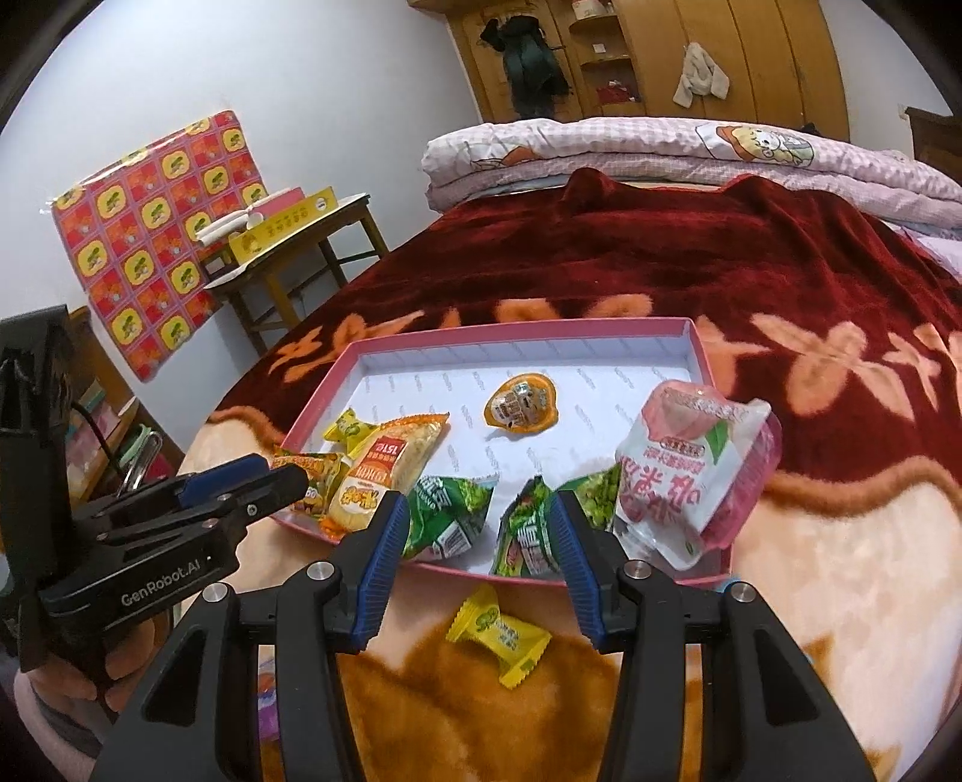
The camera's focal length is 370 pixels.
the orange jelly cup width (inches): 1.8
the shallow pink tray at (695, 349) ↔ the orange jelly cup at (520, 403) distance (inches): 4.7
the orange-yellow biscuit pack observed depth (inches): 8.5
larger camera distance the orange jelly cup or the pink-white pouch: orange jelly cup
